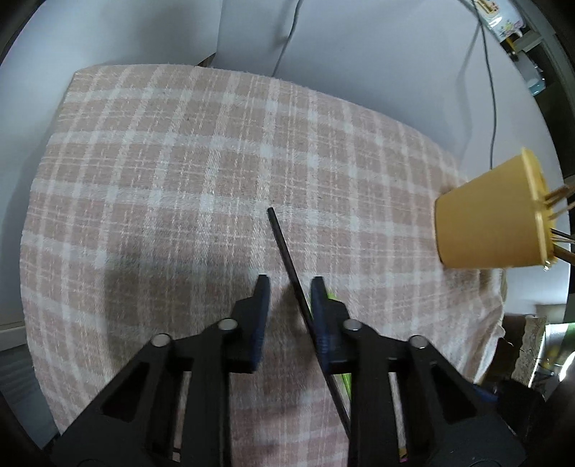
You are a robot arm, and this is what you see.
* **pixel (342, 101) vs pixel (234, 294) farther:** pixel (342, 101)
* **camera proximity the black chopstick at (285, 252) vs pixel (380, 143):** black chopstick at (285, 252)
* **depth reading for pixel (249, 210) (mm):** 149
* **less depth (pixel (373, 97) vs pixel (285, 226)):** pixel (285, 226)
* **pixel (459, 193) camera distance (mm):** 171
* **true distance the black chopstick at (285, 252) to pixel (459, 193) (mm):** 180
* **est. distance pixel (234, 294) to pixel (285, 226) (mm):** 58
